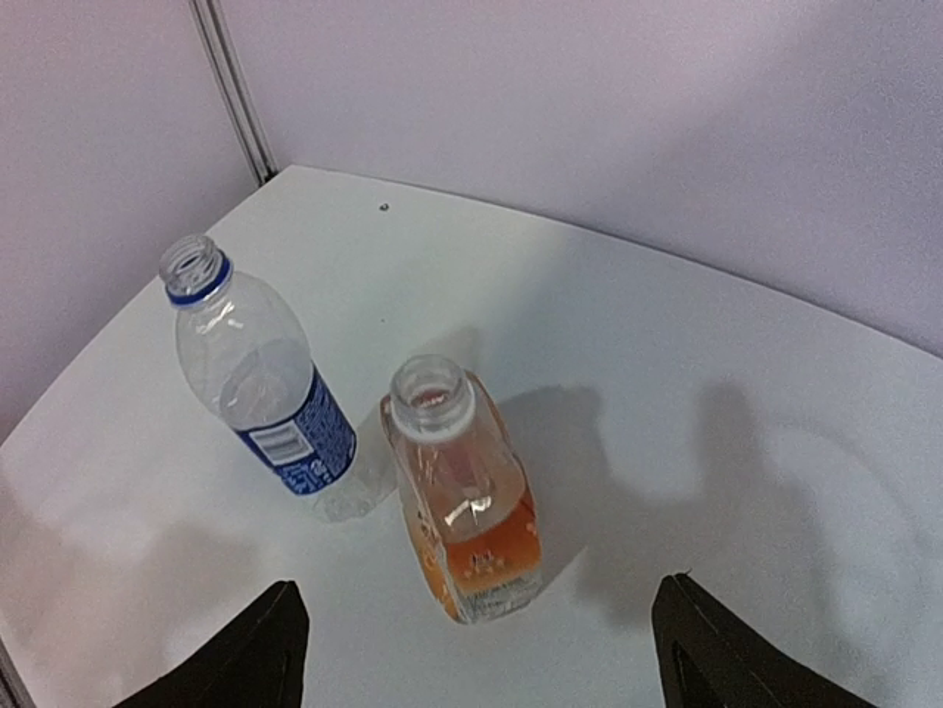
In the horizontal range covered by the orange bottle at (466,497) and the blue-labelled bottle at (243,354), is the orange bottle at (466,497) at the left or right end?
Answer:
Right
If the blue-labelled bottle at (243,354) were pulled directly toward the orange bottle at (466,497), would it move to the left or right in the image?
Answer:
Right
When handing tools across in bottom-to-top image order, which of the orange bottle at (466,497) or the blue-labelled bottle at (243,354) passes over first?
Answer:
The orange bottle
